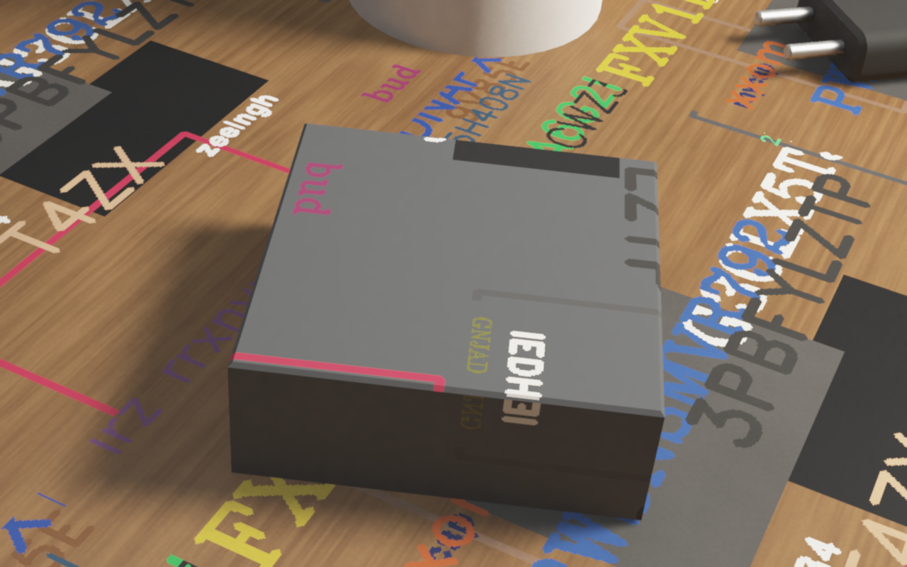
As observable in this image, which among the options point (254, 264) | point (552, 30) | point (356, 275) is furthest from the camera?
point (552, 30)

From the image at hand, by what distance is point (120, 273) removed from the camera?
0.321 metres

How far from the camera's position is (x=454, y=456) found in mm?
268

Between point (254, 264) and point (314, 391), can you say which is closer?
point (314, 391)

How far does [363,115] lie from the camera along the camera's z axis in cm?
37.7

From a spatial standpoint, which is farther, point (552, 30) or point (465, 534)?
point (552, 30)

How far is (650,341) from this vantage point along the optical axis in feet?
0.891

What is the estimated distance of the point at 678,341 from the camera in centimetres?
31.6

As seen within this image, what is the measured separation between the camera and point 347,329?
26.8 centimetres

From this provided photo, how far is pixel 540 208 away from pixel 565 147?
0.073 metres

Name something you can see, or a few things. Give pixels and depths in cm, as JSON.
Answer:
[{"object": "charger", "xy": [849, 35], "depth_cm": 40.2}]

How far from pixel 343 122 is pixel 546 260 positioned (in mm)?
104

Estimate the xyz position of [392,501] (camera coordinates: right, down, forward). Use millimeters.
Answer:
(-11, 41, 275)

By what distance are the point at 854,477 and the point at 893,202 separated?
10.0 centimetres

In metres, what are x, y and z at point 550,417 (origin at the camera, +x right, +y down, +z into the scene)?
(0.017, 0.024, 0.260)

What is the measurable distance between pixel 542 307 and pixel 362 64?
0.464 feet

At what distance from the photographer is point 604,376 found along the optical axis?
263mm

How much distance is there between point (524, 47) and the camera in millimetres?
405
